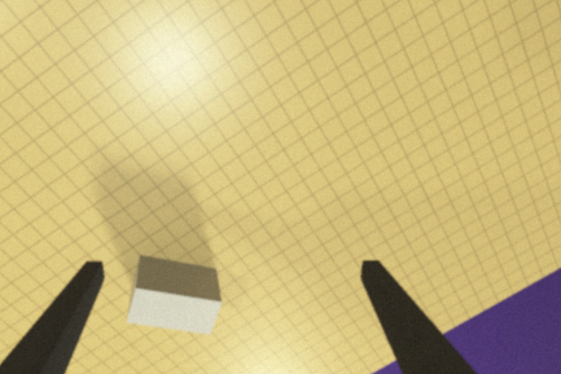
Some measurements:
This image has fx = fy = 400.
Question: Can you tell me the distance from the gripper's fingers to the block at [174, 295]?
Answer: 6.9 centimeters, roughly.

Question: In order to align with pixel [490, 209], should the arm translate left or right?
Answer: Right, judging by the image.

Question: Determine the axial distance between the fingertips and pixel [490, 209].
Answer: About 9.5 centimeters.

